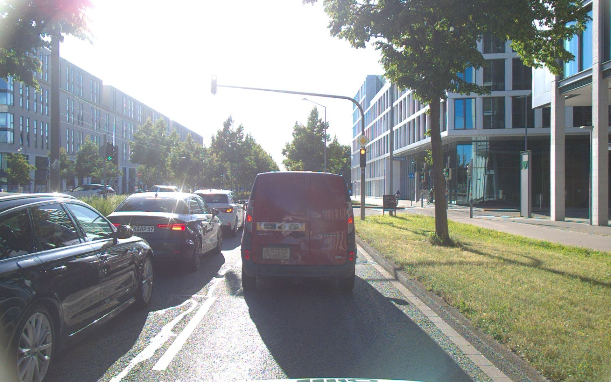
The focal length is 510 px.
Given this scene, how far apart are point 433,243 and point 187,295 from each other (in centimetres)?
787

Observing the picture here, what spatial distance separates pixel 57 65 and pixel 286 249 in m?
14.7

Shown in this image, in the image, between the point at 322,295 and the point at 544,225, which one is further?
the point at 544,225

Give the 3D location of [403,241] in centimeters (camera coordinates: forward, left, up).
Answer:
(1399, -252, -138)

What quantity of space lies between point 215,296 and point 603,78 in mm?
24353

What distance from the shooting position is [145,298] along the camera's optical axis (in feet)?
21.1

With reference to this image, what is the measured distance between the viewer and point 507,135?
4871 centimetres

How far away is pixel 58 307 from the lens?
13.1 feet

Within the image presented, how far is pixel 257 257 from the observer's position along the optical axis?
7.45 metres

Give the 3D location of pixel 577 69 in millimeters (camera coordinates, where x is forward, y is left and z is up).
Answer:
(27089, -14081, 5944)

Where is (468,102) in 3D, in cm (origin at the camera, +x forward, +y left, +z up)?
(4949, -1518, 780)

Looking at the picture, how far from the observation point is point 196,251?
30.5ft

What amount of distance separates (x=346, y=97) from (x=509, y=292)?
56.8 ft

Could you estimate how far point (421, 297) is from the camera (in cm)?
756

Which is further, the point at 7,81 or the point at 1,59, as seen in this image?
the point at 7,81

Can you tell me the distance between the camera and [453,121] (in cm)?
4965

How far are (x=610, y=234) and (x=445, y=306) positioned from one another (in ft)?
52.3

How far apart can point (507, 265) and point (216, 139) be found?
205ft

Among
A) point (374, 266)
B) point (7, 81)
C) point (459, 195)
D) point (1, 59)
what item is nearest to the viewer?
point (374, 266)

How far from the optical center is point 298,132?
222 feet

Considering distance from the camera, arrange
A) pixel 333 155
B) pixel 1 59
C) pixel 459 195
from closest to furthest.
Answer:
pixel 1 59 < pixel 459 195 < pixel 333 155

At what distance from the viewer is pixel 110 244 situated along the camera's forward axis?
554cm

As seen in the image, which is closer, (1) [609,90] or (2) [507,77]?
(1) [609,90]
